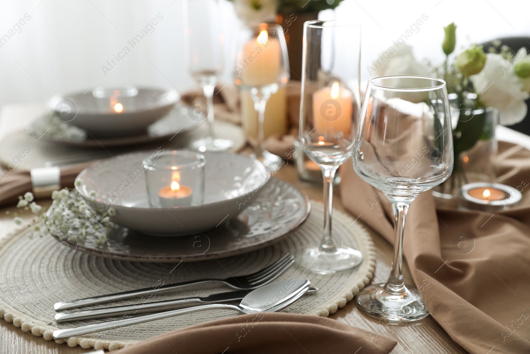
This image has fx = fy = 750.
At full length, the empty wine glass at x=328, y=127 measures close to 21.7 cm.
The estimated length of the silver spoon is 20.6 cm.
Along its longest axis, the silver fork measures 20.2 cm.
